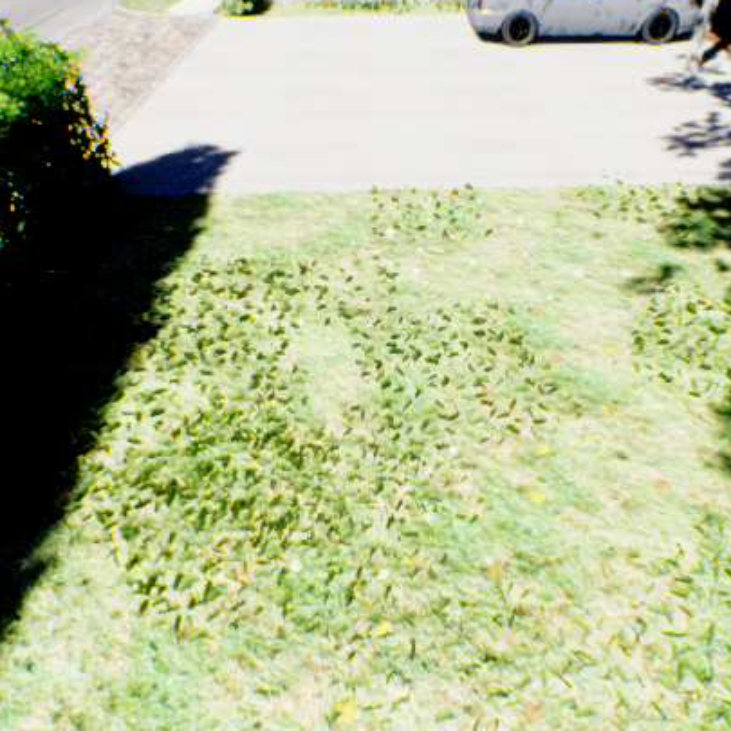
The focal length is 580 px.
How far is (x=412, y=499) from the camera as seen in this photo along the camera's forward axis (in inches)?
153

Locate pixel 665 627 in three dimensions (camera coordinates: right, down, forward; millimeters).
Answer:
(1660, 1434, 3195)

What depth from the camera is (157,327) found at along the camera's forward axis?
5338 mm

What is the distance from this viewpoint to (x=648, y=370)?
4629 mm

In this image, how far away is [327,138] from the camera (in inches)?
333

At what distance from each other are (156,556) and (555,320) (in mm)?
3687

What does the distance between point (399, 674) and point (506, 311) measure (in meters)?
3.22

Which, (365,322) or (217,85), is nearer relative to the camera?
(365,322)

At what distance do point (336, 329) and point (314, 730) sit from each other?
3.07 meters

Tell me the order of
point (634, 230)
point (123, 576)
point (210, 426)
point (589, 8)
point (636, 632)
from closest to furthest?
point (636, 632) → point (123, 576) → point (210, 426) → point (634, 230) → point (589, 8)

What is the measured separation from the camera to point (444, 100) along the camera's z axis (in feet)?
31.3

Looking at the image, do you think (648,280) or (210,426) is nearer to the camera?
(210,426)

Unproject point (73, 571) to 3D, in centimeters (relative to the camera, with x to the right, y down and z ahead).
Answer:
(-173, 121, 366)

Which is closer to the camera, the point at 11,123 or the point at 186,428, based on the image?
the point at 186,428

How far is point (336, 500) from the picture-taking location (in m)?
3.87

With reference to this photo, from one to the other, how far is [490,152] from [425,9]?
31.7ft

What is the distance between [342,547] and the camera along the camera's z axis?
3.66 m

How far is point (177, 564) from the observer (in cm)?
359

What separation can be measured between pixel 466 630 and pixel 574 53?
12.1m

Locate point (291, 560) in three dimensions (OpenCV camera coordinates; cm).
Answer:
(-43, 115, 356)

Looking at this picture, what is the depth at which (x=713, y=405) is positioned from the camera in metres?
4.32

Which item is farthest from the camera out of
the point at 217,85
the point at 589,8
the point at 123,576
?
the point at 589,8

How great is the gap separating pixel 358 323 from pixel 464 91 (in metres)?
6.70
